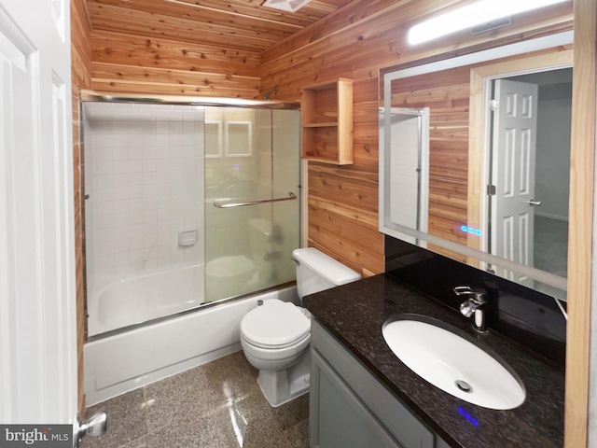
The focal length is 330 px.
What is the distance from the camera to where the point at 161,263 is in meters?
2.82

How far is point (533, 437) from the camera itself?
851 millimetres

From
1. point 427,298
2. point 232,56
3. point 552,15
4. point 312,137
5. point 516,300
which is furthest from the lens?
point 232,56

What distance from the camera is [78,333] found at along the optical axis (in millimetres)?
1637

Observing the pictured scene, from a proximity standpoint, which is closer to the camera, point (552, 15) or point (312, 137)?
point (552, 15)

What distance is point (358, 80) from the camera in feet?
6.24

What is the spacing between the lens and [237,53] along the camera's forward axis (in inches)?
116

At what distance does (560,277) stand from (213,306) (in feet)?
6.58

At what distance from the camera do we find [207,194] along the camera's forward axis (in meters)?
2.58

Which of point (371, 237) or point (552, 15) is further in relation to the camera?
point (371, 237)

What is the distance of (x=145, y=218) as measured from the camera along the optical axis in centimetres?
272

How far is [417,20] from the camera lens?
1.52m

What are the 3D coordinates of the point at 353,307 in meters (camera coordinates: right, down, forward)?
(0.24, 0.37, 1.48)

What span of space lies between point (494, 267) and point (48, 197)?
4.55 feet

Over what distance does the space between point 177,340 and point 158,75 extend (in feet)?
6.69

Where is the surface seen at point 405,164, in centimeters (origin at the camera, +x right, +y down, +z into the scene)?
(52, -29, 163)

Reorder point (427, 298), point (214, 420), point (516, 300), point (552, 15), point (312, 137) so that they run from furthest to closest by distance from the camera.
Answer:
point (312, 137)
point (214, 420)
point (427, 298)
point (516, 300)
point (552, 15)

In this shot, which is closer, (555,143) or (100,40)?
(555,143)

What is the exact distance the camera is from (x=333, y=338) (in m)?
1.35

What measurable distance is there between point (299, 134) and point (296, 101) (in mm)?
243

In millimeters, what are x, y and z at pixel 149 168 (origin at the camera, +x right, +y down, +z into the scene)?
(-1193, -445, 2684)

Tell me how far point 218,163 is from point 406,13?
5.18 ft

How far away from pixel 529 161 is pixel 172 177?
8.06ft
